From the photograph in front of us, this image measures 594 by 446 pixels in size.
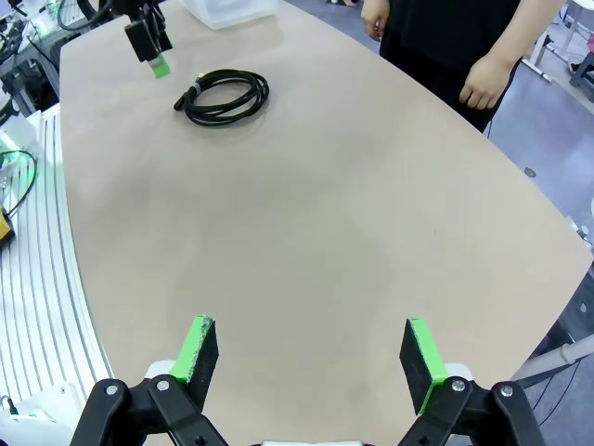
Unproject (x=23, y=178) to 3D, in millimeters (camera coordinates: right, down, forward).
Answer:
(-691, -130, 634)

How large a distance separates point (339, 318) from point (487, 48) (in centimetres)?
67.7

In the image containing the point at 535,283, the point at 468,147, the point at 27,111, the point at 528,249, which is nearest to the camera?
the point at 535,283

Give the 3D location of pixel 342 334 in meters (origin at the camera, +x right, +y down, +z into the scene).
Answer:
(0.044, 0.102, 0.318)

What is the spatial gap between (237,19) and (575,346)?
1.20 metres

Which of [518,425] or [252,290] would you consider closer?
[518,425]

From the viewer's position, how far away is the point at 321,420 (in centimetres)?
27.5

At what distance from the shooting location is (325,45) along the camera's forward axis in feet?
1.96

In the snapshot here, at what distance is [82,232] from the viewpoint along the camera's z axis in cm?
38.2

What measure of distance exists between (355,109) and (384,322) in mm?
325

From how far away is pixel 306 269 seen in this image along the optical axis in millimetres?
355

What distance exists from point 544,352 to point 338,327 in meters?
0.97

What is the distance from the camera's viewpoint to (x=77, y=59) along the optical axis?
2.127ft

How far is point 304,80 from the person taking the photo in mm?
530

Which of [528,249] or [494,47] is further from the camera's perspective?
[494,47]

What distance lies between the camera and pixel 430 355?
0.338ft

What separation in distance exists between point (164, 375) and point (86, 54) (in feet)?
2.96

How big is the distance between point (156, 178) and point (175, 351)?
234mm

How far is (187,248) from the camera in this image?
0.37 m

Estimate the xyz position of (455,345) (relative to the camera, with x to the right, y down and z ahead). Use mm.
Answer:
(163, 119, 307)

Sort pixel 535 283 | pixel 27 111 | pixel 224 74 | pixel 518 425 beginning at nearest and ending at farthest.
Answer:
pixel 518 425, pixel 535 283, pixel 224 74, pixel 27 111

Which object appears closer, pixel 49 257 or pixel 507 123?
pixel 49 257

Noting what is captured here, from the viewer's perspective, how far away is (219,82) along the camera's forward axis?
0.52m
